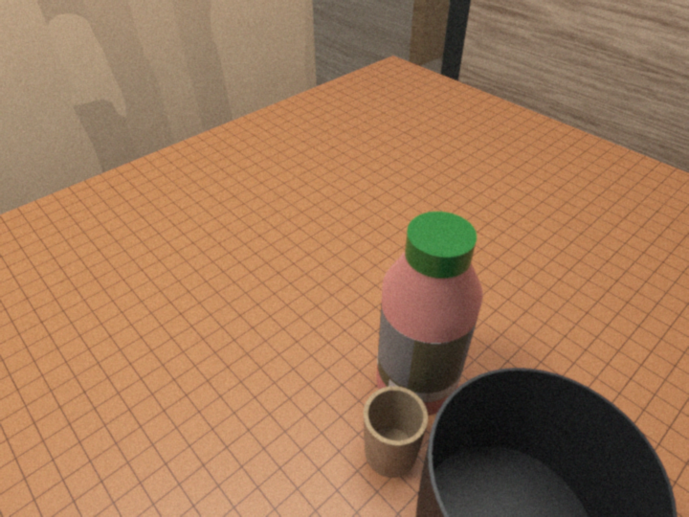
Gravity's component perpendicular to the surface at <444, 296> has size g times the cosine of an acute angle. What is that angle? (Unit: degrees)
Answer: 64°
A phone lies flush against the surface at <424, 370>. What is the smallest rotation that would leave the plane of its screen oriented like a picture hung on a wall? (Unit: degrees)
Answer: 0°
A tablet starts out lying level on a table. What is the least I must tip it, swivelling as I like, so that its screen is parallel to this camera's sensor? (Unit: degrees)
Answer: 46°
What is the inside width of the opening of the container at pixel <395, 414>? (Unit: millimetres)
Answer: 26 mm
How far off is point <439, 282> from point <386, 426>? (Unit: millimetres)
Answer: 98 mm
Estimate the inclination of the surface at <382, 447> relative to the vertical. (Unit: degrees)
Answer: 0°
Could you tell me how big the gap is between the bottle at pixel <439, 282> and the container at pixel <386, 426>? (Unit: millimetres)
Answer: 9 mm
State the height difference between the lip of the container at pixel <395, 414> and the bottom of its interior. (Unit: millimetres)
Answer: 36 mm
